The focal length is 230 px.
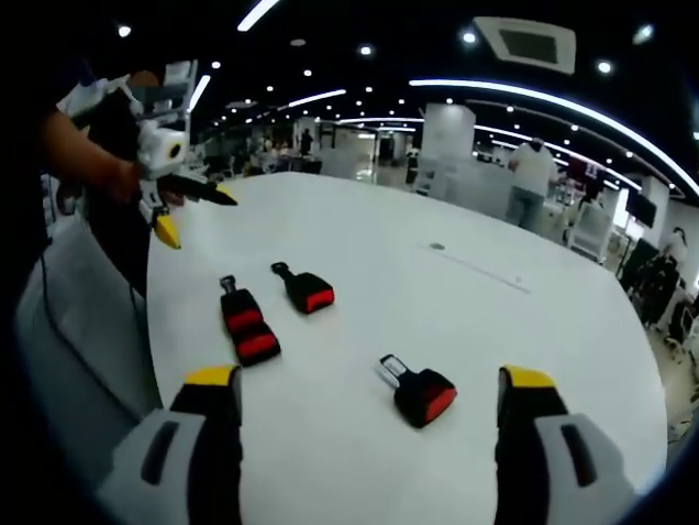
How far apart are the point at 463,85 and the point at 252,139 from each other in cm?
512.7

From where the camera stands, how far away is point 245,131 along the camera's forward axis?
5016mm

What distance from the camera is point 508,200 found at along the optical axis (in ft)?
3.188

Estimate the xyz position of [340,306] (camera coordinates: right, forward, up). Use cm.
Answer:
(-1.4, 33.5, -6.4)

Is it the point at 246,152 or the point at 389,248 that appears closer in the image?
the point at 389,248

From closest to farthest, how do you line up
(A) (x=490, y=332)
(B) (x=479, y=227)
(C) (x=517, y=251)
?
(A) (x=490, y=332) < (C) (x=517, y=251) < (B) (x=479, y=227)

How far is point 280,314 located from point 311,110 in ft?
22.218

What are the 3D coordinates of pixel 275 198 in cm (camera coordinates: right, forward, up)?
(-31.7, 93.2, 27.3)

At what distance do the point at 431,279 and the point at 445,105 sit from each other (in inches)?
207.65

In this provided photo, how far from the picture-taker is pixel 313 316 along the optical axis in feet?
1.022

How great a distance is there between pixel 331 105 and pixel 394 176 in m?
2.828

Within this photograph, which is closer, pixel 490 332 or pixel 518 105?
pixel 490 332

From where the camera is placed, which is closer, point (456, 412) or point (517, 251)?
point (456, 412)

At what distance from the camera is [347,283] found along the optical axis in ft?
1.272

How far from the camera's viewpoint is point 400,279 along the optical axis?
16.20 inches

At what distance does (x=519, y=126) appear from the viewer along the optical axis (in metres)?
3.899

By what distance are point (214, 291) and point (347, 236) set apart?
343mm

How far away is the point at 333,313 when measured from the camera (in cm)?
32.1

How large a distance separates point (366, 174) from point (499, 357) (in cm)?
577.2

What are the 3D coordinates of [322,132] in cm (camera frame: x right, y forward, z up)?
(-72.0, 533.7, 336.6)

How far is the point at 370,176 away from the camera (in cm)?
547.6

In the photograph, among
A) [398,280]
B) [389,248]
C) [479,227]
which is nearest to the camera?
[398,280]

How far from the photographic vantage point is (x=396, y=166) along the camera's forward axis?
5.393m
